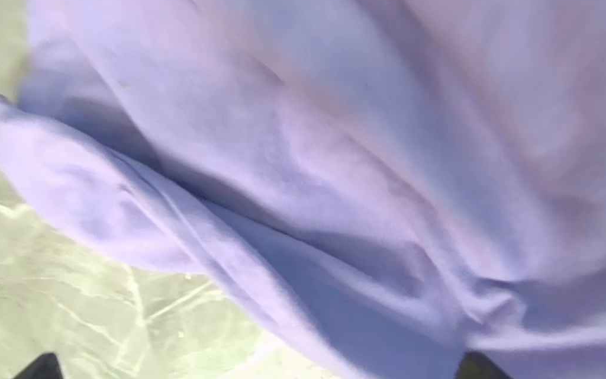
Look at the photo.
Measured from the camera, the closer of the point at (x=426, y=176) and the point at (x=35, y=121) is the point at (x=426, y=176).
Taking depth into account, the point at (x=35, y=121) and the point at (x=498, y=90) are 17.5 centimeters apart.
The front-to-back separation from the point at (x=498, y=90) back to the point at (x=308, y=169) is 4.9 centimeters.
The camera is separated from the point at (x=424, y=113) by 12.8 centimeters.
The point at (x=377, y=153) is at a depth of 13.1 centimeters.
